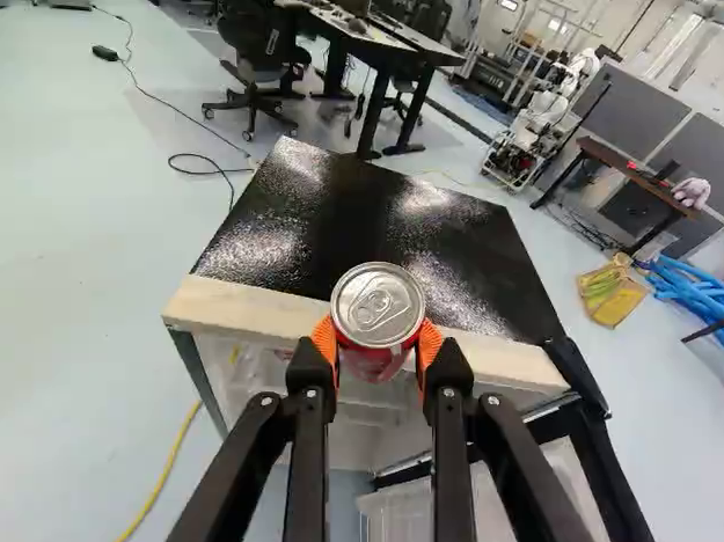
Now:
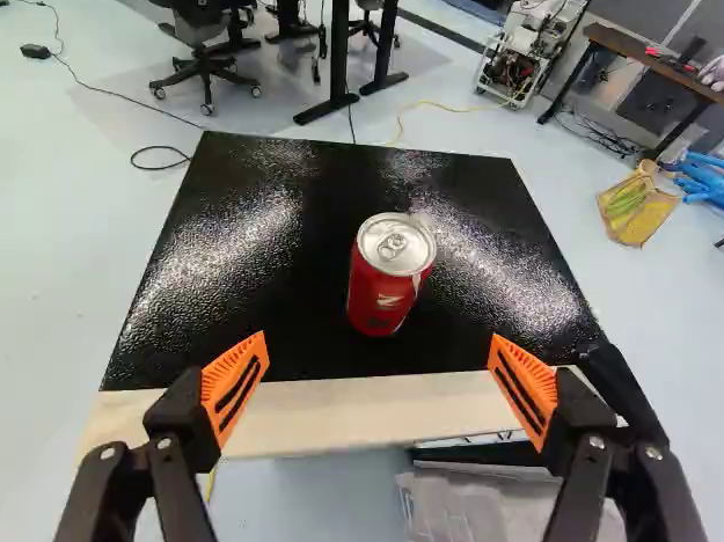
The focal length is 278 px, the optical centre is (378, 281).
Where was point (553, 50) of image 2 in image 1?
[549, 151]
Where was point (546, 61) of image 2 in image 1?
[542, 159]
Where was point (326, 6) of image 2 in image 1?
[368, 81]
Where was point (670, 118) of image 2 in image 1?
[645, 223]
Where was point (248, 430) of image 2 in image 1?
[296, 324]
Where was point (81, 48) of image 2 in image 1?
[147, 61]
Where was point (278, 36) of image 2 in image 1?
[321, 94]
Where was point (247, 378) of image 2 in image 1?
moved
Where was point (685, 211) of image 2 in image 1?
[654, 305]
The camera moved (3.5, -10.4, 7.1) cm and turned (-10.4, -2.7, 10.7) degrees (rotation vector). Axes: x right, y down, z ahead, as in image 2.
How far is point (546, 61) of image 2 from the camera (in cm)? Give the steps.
Same point in image 1: (542, 159)
Lens distortion: small
Without the rotation = (542, 159) rotated by (10.4, 2.7, -10.7) degrees = (546, 52)
Parallax in y = 52 − 61 = -9 px, too small to triangulate
Estimated depth ≈ 210.7 cm
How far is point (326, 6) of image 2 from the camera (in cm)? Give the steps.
Same point in image 1: (368, 81)
Lens distortion: small
Without the rotation = (368, 81) rotated by (10.4, 2.7, -10.7) degrees = (332, -1)
Parallax in y = -1 − 6 = -7 px, too small to triangulate
Estimated depth ≈ 297.8 cm
